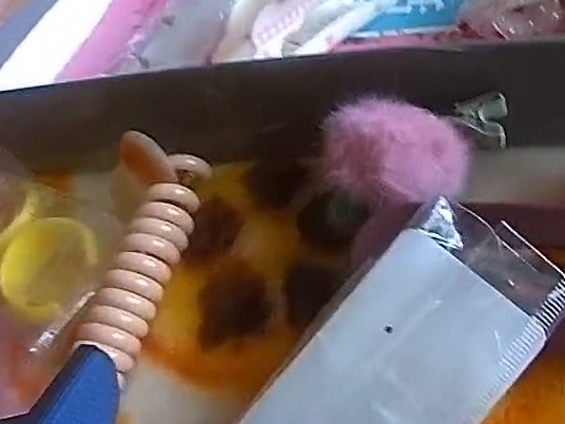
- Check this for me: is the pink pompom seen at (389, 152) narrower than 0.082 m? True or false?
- True.
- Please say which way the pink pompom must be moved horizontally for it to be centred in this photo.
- Left.
